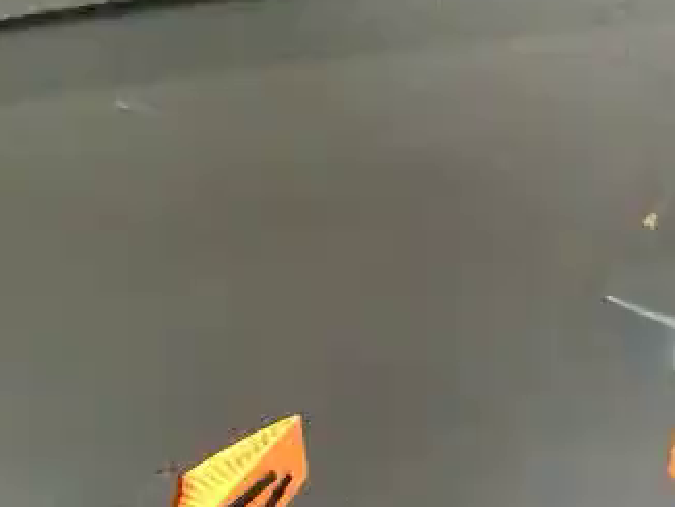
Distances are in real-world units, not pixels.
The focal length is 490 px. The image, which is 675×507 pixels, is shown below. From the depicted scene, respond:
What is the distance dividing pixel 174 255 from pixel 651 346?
236 millimetres

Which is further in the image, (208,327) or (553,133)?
(208,327)

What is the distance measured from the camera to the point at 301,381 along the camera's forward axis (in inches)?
10.40

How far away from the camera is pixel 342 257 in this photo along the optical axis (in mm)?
239

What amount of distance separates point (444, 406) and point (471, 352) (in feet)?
0.12

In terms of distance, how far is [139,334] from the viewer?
0.27 metres

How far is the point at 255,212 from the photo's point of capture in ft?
0.79

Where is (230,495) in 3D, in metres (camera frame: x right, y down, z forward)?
(-0.029, 0.068, 0.144)

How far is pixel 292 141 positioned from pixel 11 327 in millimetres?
172

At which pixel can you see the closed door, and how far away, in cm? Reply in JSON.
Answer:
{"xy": [419, 214], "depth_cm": 22.6}

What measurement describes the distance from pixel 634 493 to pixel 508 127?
22.7 cm

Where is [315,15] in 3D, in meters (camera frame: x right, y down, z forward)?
(-0.006, -0.090, 0.211)

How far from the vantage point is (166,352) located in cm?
27.2

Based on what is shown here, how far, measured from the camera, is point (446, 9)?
0.20 metres

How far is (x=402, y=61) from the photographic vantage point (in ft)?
0.69

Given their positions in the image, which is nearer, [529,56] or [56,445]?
[529,56]

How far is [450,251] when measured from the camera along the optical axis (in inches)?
8.98
